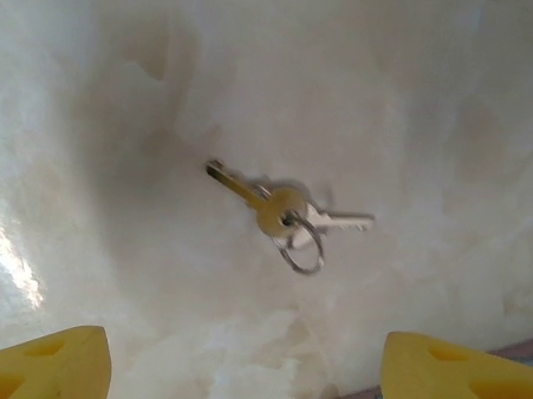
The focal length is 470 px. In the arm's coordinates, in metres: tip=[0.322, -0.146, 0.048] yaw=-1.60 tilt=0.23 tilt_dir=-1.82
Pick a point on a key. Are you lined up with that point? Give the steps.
Key: pixel (272, 208)
Where the gripper would land: (216, 246)
Offset right in the image ≈ 0.015 m
Offset up in the image ≈ 0.011 m
Image right, in the arm's axes = (cos(yaw), sin(yaw)) = (cos(-1.60), sin(-1.60)) = (-0.029, -1.000)
Image up, in the arm's axes = (-sin(yaw), cos(yaw)) = (1.000, -0.029)
Move = offset right * image right + offset up * image up = 0.015 * (-0.029, -1.000) + 0.011 * (1.000, -0.029) = (0.011, -0.015) m
Target = tip + move = (0.322, -0.146) + (0.011, -0.015) = (0.333, -0.161) m
Length of the move = sqrt(0.011^2 + (-0.015)^2) = 0.019 m
Lined up (within 0.02 m)? 0.019 < 0.02, so yes
